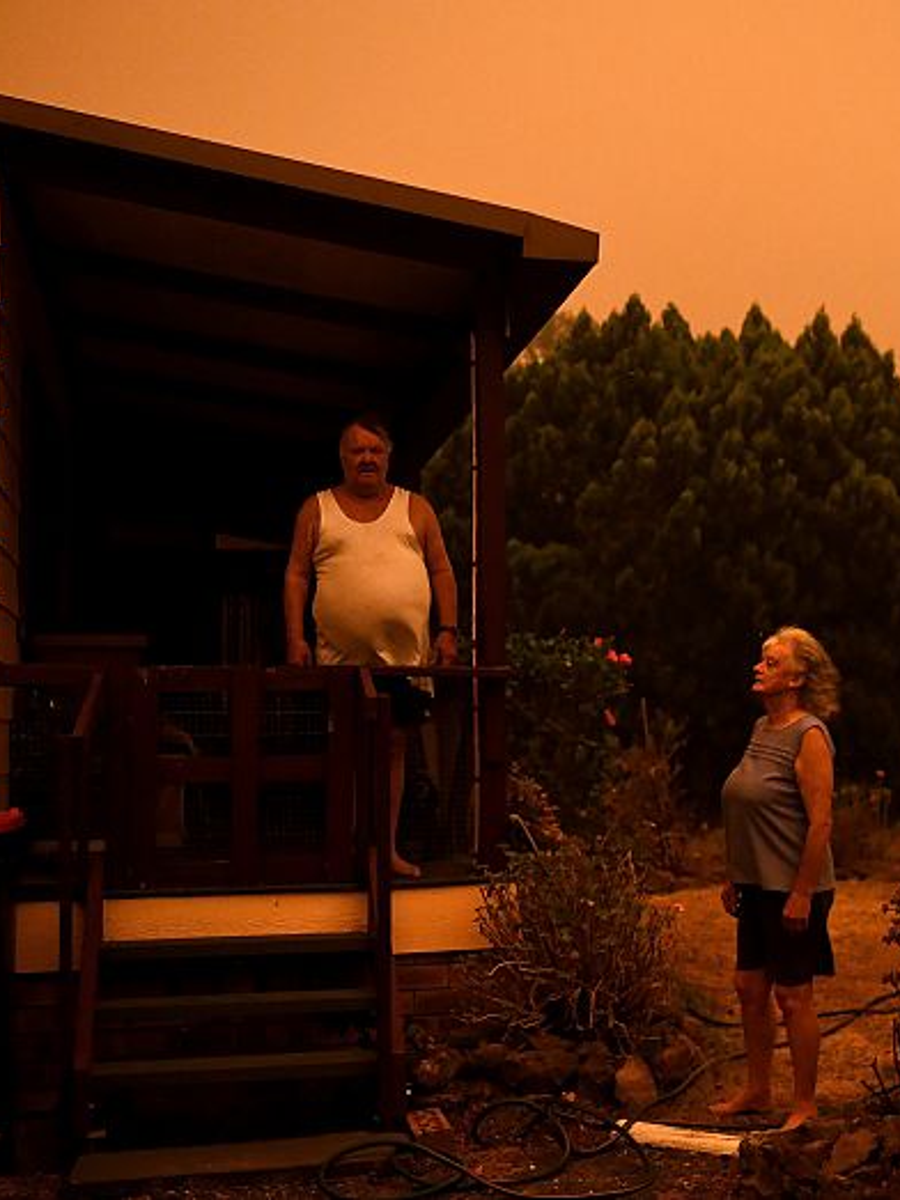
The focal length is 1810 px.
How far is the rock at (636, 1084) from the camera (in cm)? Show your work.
Edge pixels: (636, 1056), (636, 1113)
True size: about 21.5 cm
Size in the image = 1113 - 1056 = 57 px
Depth = focal length * true size / size in the image = 1810 * 21.5 / 57 = 682.7 cm
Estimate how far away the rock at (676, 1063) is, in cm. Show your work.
Edge pixels: (656, 1075), (698, 1043)
True size: about 20.4 cm
Size in the image = sqrt((698 - 656)^2 + (1075 - 1043)^2) = 53 px
Depth = focal length * true size / size in the image = 1810 * 20.4 / 53 = 696.7 cm
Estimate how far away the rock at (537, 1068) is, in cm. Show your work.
Edge pixels: (506, 1069), (576, 1069)
True size: about 26.0 cm
Size in the image = 576 - 506 = 70 px
Depth = focal length * true size / size in the image = 1810 * 26.0 / 70 = 672.3 cm
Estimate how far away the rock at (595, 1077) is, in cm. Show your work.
Edge pixels: (599, 1041), (597, 1103)
True size: about 23.3 cm
Size in the image = sqrt((599 - 597)^2 + (1103 - 1041)^2) = 62 px
Depth = focal length * true size / size in the image = 1810 * 23.3 / 62 = 680.2 cm
